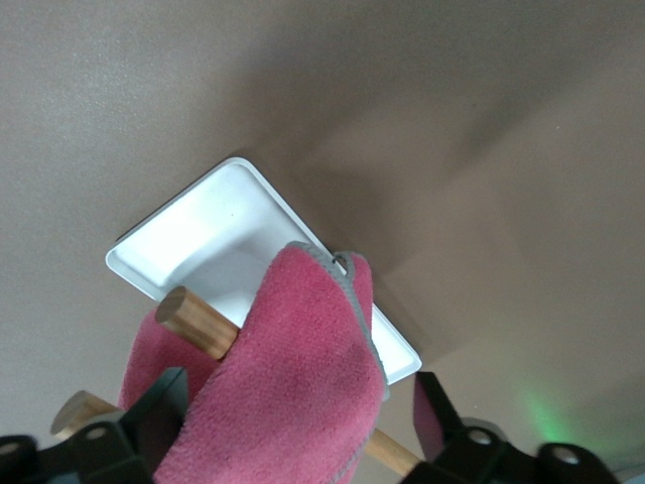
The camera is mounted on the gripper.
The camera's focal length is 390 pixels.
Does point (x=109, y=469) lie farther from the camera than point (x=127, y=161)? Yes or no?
no
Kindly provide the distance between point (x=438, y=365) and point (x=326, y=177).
21.9 cm
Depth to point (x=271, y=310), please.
15.5 cm
